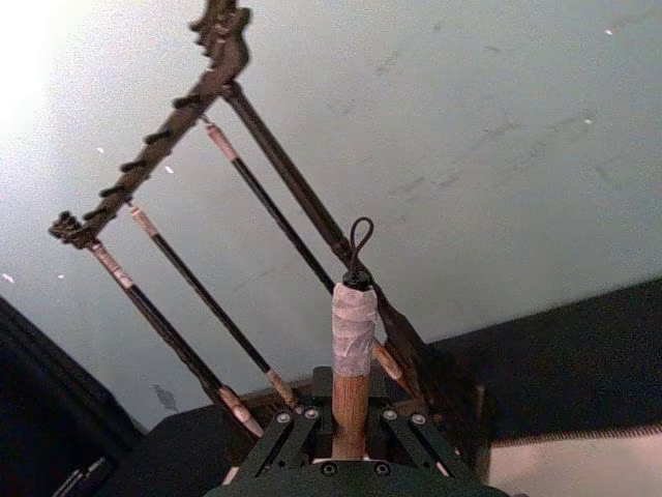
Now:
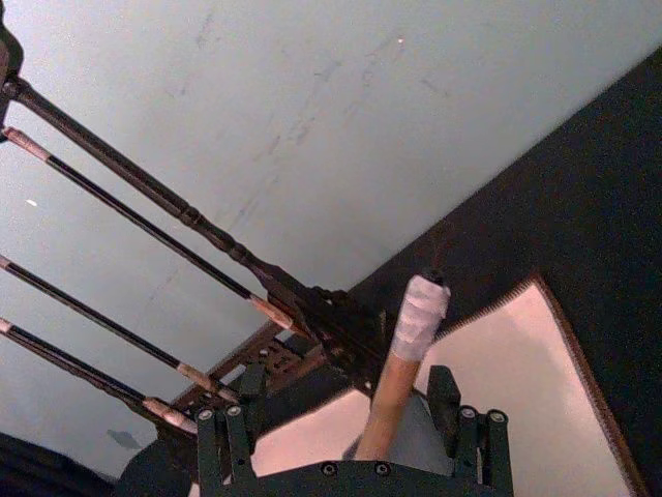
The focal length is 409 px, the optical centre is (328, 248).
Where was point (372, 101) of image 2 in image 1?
[533, 172]
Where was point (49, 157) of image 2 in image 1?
[236, 158]
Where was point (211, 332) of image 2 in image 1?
[284, 334]
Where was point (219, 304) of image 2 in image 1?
[302, 312]
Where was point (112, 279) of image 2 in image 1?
[212, 257]
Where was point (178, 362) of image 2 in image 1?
[268, 367]
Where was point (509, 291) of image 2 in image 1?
[648, 424]
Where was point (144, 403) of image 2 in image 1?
[220, 390]
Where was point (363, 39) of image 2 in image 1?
[548, 110]
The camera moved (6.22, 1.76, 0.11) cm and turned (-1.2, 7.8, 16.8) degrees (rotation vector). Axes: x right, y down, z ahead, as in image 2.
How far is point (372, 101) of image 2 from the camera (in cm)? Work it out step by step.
Same point in image 1: (533, 172)
Lens distortion: small
With the camera's turn undone = (533, 172) rotated by (1.2, -7.8, -16.8) degrees = (439, 122)
Parallax in x = 439 − 372 = 67 px
Pixels from centre = 439 − 328 = 111 px
Depth = (focal length × move right − pixels from centre × move ahead) ÷ parallax = (409 × 6.22 − 111 × 0.11) ÷ 67 = (2543.98 − 12.21) ÷ 67 = 2531.77 ÷ 67 = 37.8 cm
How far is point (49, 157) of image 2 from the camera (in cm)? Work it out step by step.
Same point in image 1: (236, 158)
Lens distortion: small
With the camera's turn undone = (236, 158) rotated by (1.2, -7.8, -16.8) degrees = (151, 185)
Parallax in x = 151 − 49 = 102 px
Pixels from centre = 151 − 328 = -177 px
Depth = (focal length × move right − pixels from centre × move ahead) ÷ parallax = (409 × 6.22 − (-177) × 0.11) ÷ 102 = (2543.98 − (-19.47)) ÷ 102 = 2563.45 ÷ 102 = 25.1 cm
